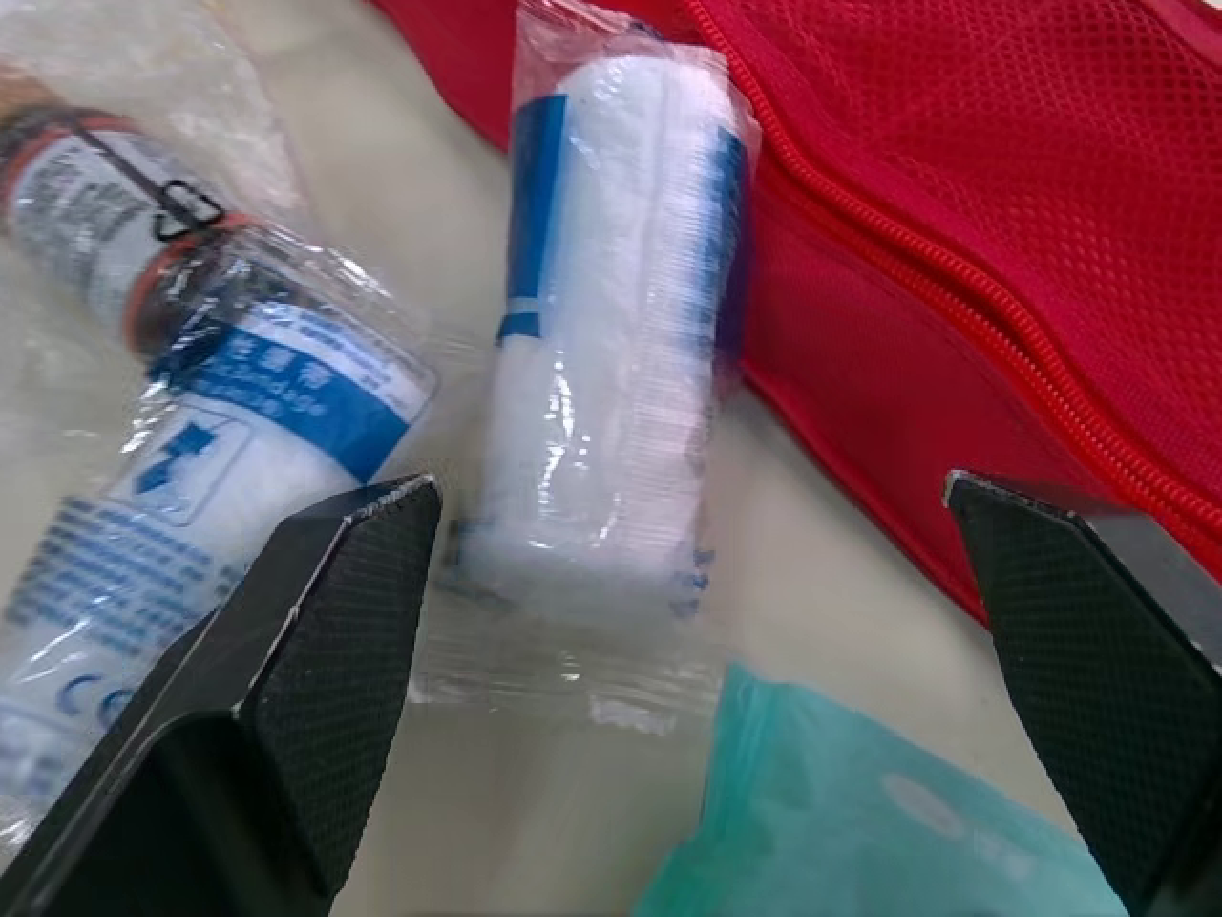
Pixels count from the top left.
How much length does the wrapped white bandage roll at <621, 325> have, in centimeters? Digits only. 8.8
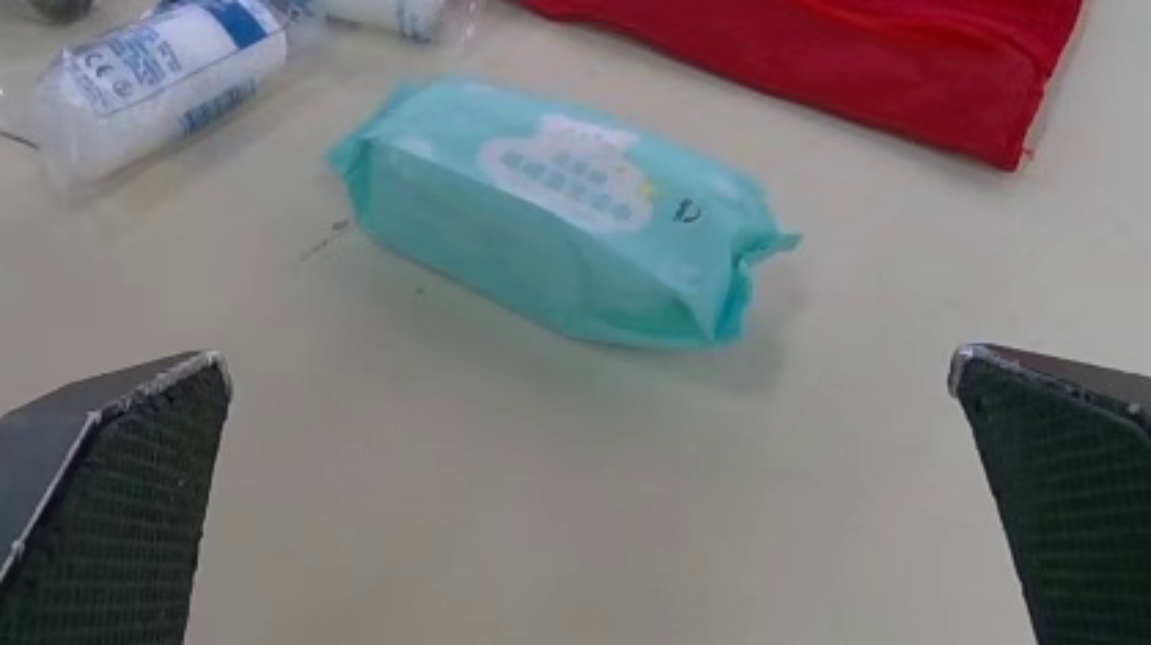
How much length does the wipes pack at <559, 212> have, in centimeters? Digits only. 9.4
